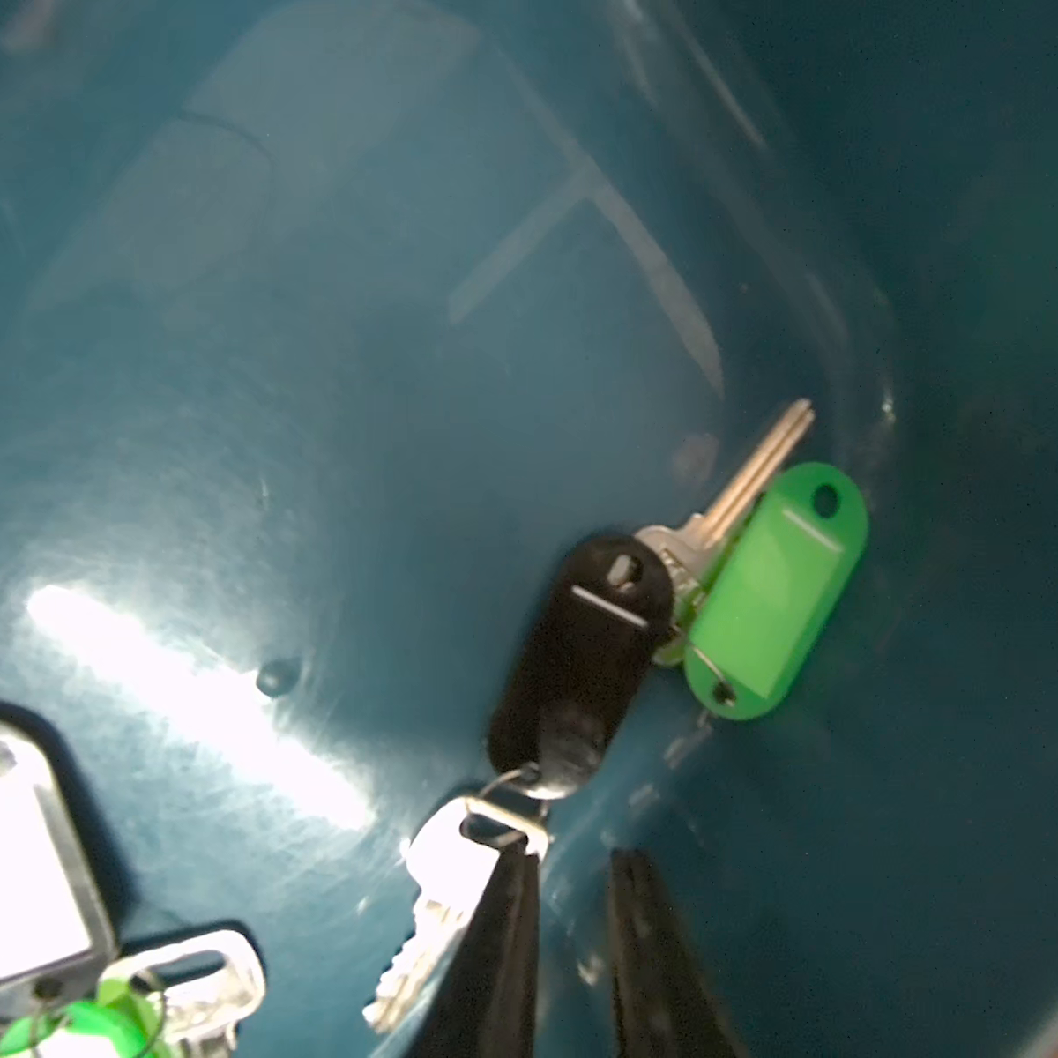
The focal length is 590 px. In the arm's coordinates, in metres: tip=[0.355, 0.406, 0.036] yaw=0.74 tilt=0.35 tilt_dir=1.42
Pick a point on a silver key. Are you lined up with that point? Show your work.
Silver key: pixel (452, 865)
Going straight down, the gripper lands at: (548, 798)
Error right in the image ≈ -0.019 m
Error up in the image ≈ -0.011 m
Image right, in the arm's axes = (cos(yaw), sin(yaw)) = (cos(0.74), sin(0.74)) = (0.738, 0.674)
Image up, in the arm's axes = (-sin(yaw), cos(yaw)) = (-0.674, 0.738)
Move = error right * image right + error up * image up = -0.019 * (0.738, 0.674) + (-0.011) * (-0.674, 0.738) = (-0.007, -0.021) m
Target = tip + move = (0.355, 0.406) + (-0.007, -0.021) = (0.348, 0.385) m
Length of the move = sqrt((-0.007)^2 + (-0.021)^2) = 0.022 m
Lined up (within 0.02 m)? 0.022 >= 0.02, so no
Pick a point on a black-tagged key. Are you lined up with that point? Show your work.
Black-tagged key: pixel (605, 622)
Going straight down, the gripper lands at: (548, 798)
Error right in the image ≈ 0.009 m
Error up in the image ≈ 0.032 m
Image right, in the arm's axes = (cos(yaw), sin(yaw)) = (cos(0.74), sin(0.74)) = (0.738, 0.674)
Image up, in the arm's axes = (-sin(yaw), cos(yaw)) = (-0.674, 0.738)
Move = error right * image right + error up * image up = 0.009 * (0.738, 0.674) + 0.032 * (-0.674, 0.738) = (-0.015, 0.030) m
Target = tip + move = (0.355, 0.406) + (-0.015, 0.030) = (0.340, 0.436) m
Length of the move = sqrt((-0.015)^2 + 0.030^2) = 0.034 m
Lined up (within 0.02 m)? 0.034 >= 0.02, so no
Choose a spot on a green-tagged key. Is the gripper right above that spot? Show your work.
Green-tagged key: pixel (799, 548)
Going straight down, the gripper lands at: (548, 798)
Error right in the image ≈ 0.047 m
Error up in the image ≈ 0.042 m
Image right, in the arm's axes = (cos(yaw), sin(yaw)) = (cos(0.74), sin(0.74)) = (0.738, 0.674)
Image up, in the arm's axes = (-sin(yaw), cos(yaw)) = (-0.674, 0.738)
Move = error right * image right + error up * image up = 0.047 * (0.738, 0.674) + 0.042 * (-0.674, 0.738) = (0.006, 0.063) m
Target = tip + move = (0.355, 0.406) + (0.006, 0.063) = (0.361, 0.469) m
Length of the move = sqrt(0.006^2 + 0.063^2) = 0.063 m
Lined up (within 0.02 m)? 0.063 >= 0.02, so no
